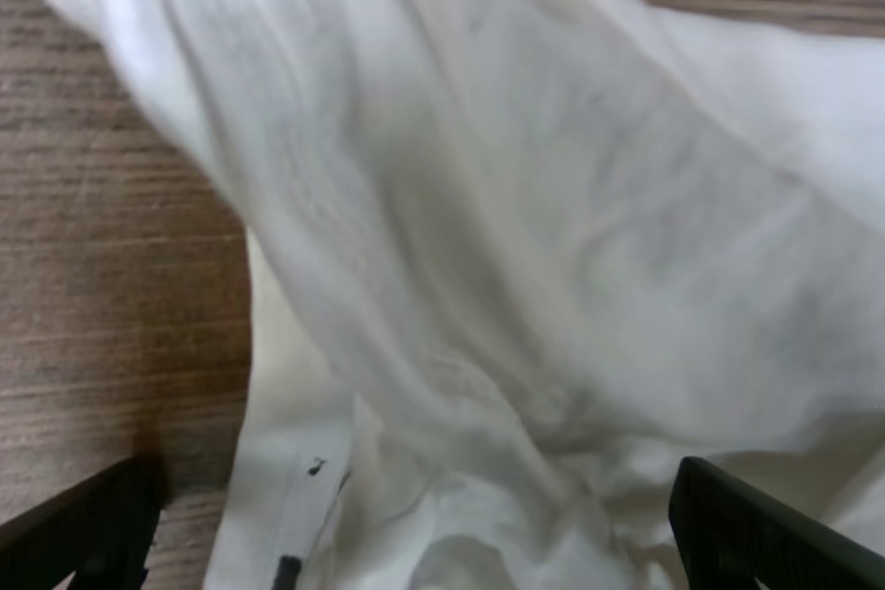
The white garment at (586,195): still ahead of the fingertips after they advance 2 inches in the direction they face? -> no
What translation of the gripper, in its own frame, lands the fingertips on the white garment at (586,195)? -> right by 3.3 centimetres, up by 4.4 centimetres and forward by 2.8 centimetres
